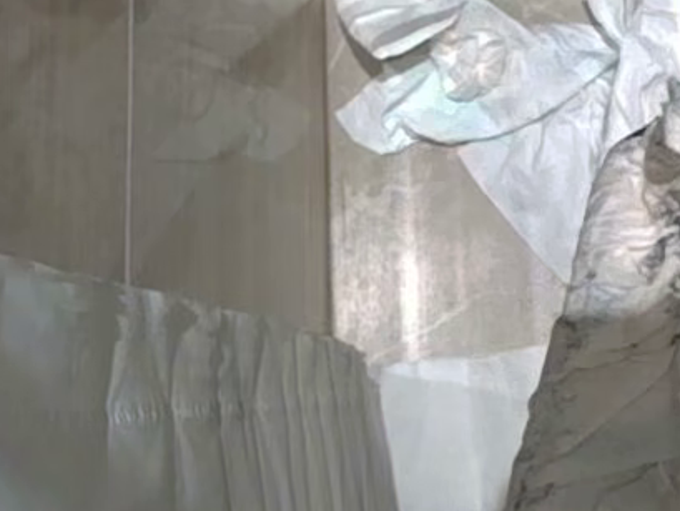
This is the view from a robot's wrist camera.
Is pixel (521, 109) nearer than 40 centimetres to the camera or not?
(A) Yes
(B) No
(B) No
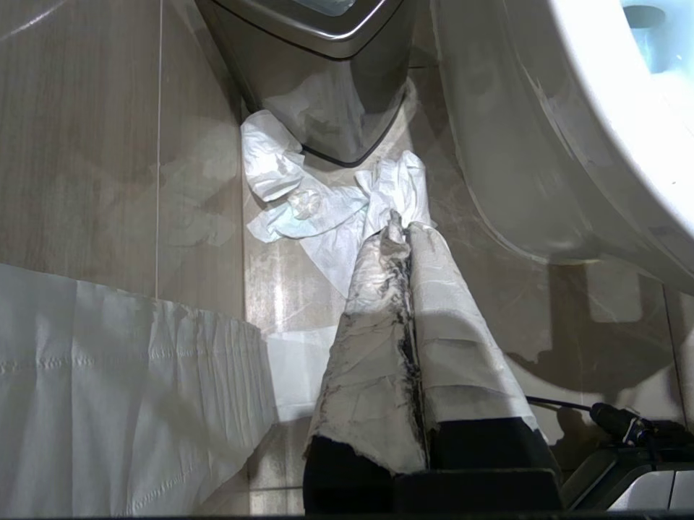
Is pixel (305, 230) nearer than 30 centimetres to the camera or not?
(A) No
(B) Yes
(A) No
